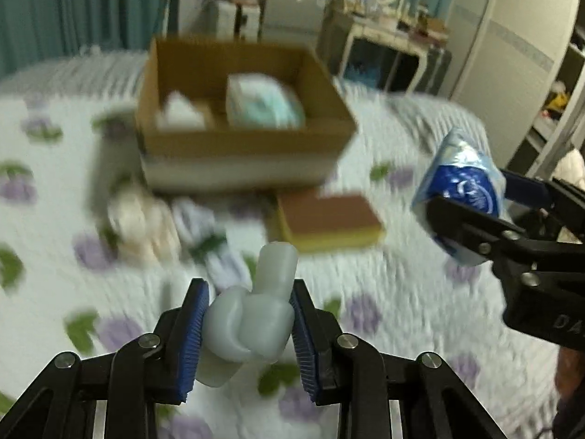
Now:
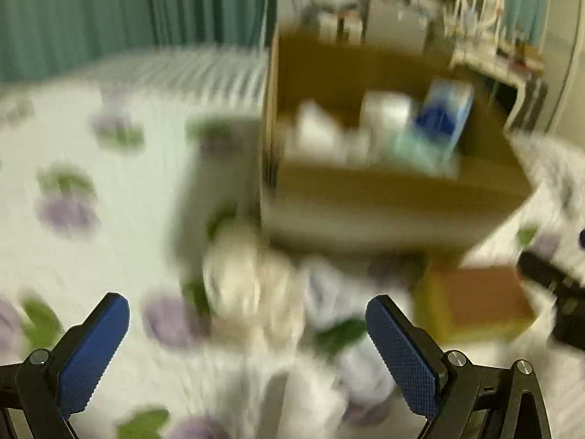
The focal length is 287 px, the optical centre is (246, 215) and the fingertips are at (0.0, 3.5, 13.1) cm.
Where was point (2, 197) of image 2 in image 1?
out of view
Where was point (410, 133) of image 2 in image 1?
[261, 102]
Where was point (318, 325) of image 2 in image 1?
[189, 242]
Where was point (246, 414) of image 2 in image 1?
[149, 308]
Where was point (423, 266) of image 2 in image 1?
[276, 198]
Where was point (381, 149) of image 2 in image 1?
[240, 116]
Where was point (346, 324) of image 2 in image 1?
[209, 240]
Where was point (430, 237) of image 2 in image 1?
[279, 176]
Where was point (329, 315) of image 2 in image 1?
[196, 235]
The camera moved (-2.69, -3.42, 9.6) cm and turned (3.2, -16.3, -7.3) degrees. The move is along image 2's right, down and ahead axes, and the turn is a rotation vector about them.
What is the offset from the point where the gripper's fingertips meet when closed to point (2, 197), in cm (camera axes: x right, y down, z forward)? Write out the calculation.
Match in image 1: out of view, so can't triangulate
Estimated depth ≈ 16.7 cm
Right of the camera ≈ -19.6 cm
Down from the camera ≈ -1.4 cm
Offset = (right, down, depth) − fingertips = (-19.6, -1.4, 16.7) − (0.0, 3.5, 13.1) = (-19.6, -4.9, 3.6) cm
If I closed now, would that point be between the fingertips? no
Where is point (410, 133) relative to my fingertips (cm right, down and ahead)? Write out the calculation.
Match in image 1: (261, 102)
Lens distortion: too large to triangulate
Estimated depth ≈ 23.8 cm
Right of the camera ≈ 16.0 cm
Down from the camera ≈ -8.0 cm
Offset = (right, down, depth) − fingertips = (16.0, -8.0, 23.8) − (0.0, 3.5, 13.1) = (16.0, -11.5, 10.7) cm
If I closed now, would that point be between the fingertips? no
